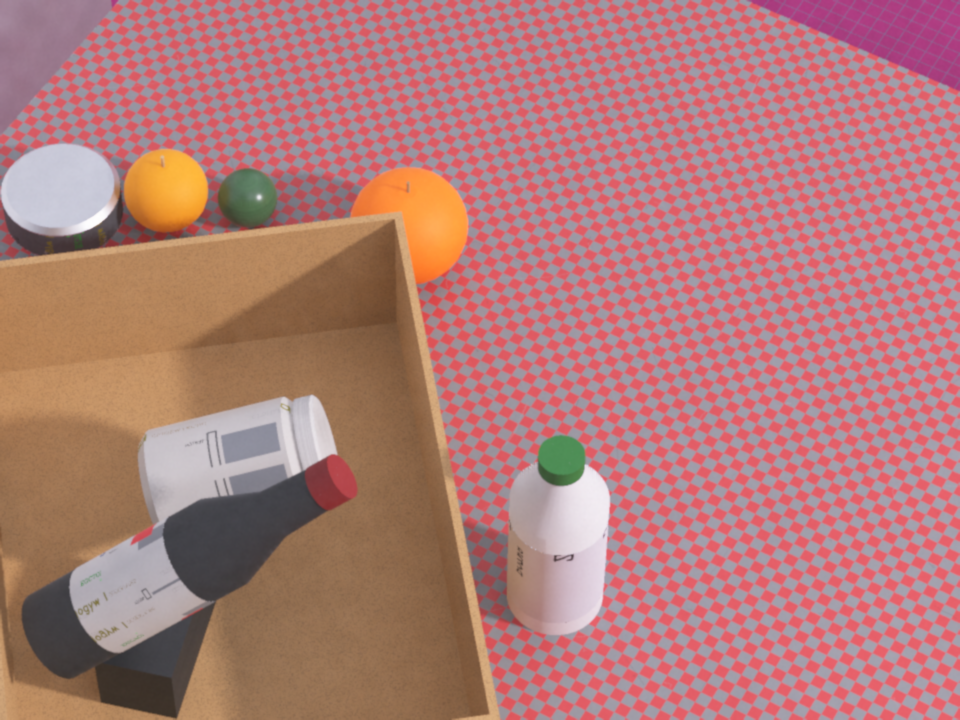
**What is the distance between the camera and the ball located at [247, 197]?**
The camera is 2.30 m from the ball located at [247, 197].

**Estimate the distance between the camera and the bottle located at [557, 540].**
Close to 2.04 m.

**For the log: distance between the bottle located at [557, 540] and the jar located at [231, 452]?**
Roughly 0.21 m.

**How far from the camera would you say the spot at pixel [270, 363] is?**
It's roughly 2.26 m from the lens.

